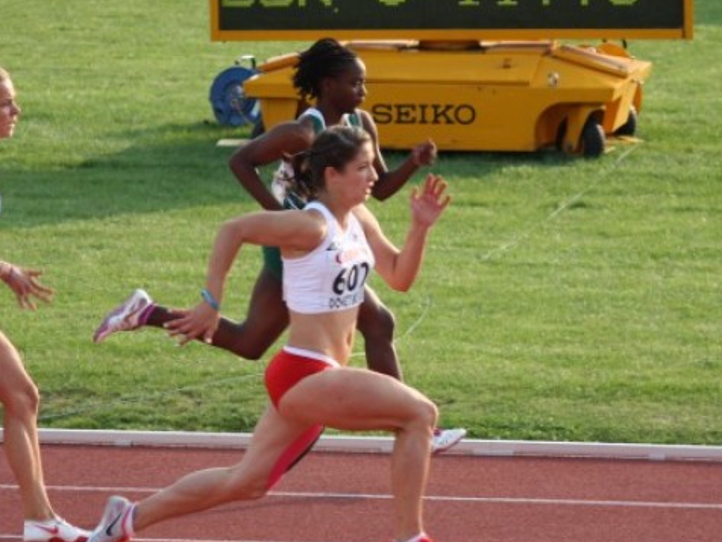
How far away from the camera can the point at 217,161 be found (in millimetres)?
38812

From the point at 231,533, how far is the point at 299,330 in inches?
103

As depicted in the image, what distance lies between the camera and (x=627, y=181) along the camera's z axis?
1458 inches

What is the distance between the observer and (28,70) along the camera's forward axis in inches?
1895

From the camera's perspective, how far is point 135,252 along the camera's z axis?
32376 millimetres

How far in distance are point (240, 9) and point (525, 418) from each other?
10976 mm

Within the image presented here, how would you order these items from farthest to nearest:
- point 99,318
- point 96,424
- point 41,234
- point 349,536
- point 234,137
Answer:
point 234,137, point 41,234, point 99,318, point 96,424, point 349,536

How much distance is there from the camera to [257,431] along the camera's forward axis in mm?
17173

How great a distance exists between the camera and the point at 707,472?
70.6ft

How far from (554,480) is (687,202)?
582 inches

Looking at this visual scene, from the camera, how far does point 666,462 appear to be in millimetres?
21969

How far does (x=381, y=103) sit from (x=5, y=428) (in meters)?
17.7

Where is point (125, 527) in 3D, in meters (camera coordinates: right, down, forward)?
(-0.91, 0.99, 17.50)

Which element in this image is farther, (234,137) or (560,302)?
(234,137)

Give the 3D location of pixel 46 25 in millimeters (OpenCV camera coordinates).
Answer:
(-3723, -2907, 53499)

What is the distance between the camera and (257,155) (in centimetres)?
2031

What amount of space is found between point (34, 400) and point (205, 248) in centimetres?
1441

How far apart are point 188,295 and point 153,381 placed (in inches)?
171

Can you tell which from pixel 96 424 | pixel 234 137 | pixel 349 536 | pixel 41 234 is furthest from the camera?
pixel 234 137

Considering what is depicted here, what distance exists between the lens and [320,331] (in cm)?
1698

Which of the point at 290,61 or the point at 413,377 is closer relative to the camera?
the point at 413,377

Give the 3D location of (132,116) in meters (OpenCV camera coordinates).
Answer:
(-2.18, -1.48, 43.16)

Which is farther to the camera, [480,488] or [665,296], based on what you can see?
[665,296]
